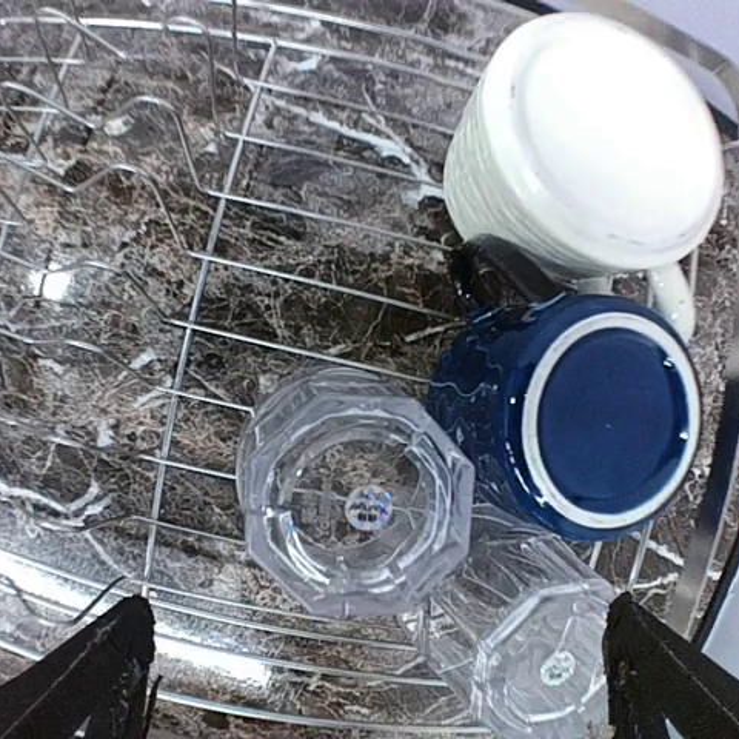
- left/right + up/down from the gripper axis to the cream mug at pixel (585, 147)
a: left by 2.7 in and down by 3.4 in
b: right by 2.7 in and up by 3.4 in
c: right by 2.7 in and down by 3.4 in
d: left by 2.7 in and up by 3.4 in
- b
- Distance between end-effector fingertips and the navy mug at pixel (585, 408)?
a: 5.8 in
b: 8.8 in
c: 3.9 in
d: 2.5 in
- c
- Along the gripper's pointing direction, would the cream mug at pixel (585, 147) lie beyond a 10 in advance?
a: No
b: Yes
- a
